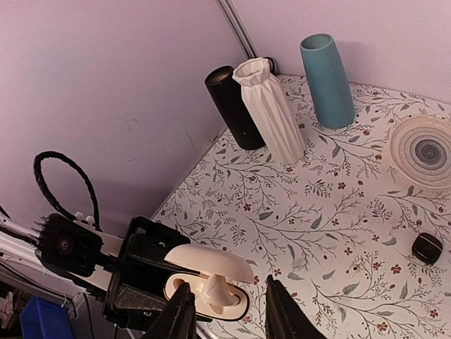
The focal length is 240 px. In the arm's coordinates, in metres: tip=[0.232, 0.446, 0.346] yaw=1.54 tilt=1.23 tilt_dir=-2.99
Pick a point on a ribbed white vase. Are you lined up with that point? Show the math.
Ribbed white vase: pixel (265, 102)
Going straight down, the gripper lands at: (324, 324)
Offset right in the image ≈ 0.009 m, ignoring height (the point only appears left of the landing spot because of the viewpoint)
Offset up in the image ≈ 0.338 m
Image right, in the arm's axes = (cos(yaw), sin(yaw)) = (cos(1.54), sin(1.54)) = (0.031, 1.000)
Image up, in the arm's axes = (-sin(yaw), cos(yaw)) = (-1.000, 0.031)
Move = offset right × image right + offset up × image up = 0.009 × (0.031, 1.000) + 0.338 × (-1.000, 0.031) = (-0.338, 0.019) m
New position = tip + move = (0.232, 0.446) + (-0.338, 0.019) = (-0.106, 0.465) m
Length of the move = √((-0.338)² + 0.019²) = 0.339 m
Lined up (within 0.02 m)? 0.339 ≥ 0.02, so no
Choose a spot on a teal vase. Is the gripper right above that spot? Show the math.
Teal vase: pixel (323, 65)
Going straight down, the gripper lands at: (324, 324)
Offset right in the image ≈ 0.139 m
Offset up in the image ≈ 0.392 m
Image right, in the arm's axes = (cos(yaw), sin(yaw)) = (cos(1.54), sin(1.54)) = (0.031, 1.000)
Image up, in the arm's axes = (-sin(yaw), cos(yaw)) = (-1.000, 0.031)
Move = offset right × image right + offset up × image up = 0.139 × (0.031, 1.000) + 0.392 × (-1.000, 0.031) = (-0.388, 0.151) m
New position = tip + move = (0.232, 0.446) + (-0.388, 0.151) = (-0.156, 0.597) m
Length of the move = √((-0.388)² + 0.151²) = 0.416 m
Lined up (within 0.02 m)? 0.416 ≥ 0.02, so no
